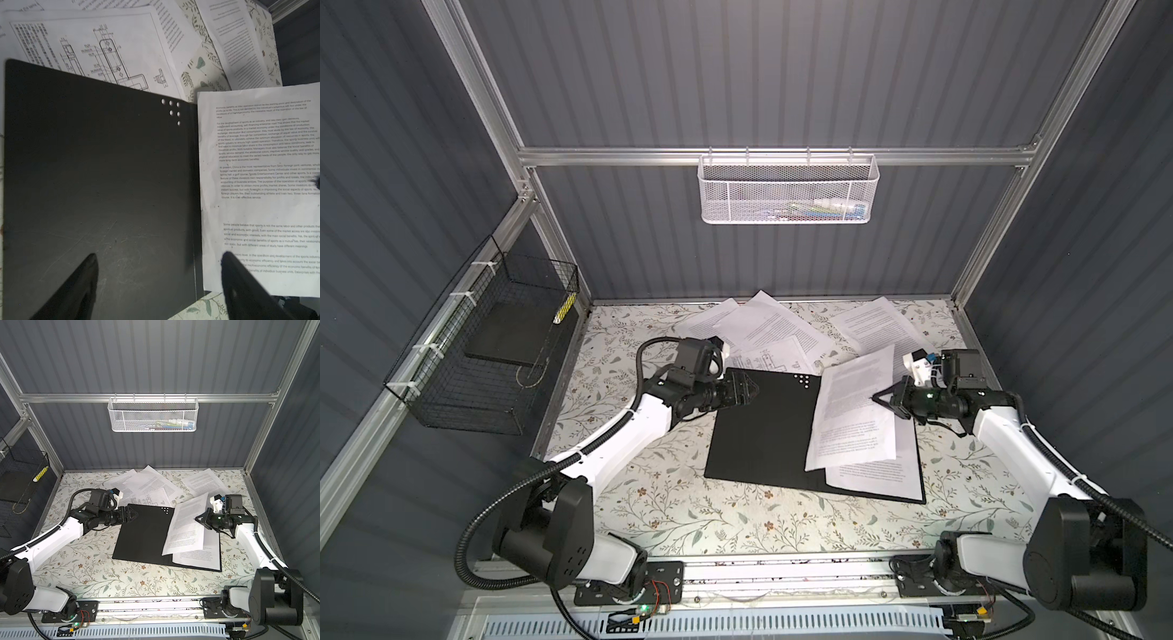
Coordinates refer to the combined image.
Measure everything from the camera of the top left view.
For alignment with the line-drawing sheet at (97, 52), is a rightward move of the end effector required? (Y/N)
N
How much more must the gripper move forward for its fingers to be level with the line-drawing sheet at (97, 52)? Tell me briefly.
Looks like 8.0 in.
